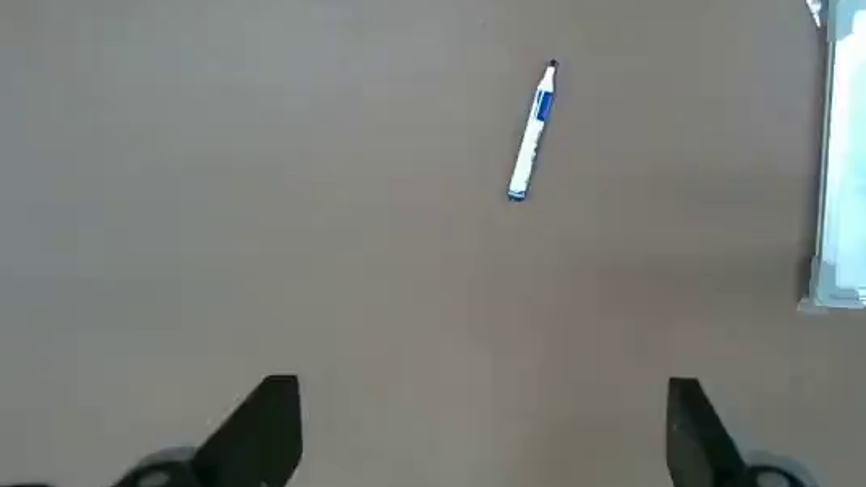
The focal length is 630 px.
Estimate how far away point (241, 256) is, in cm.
62.8
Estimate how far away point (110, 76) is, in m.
0.613
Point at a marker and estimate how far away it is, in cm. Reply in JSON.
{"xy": [531, 133], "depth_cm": 59.4}
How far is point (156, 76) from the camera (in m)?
0.611
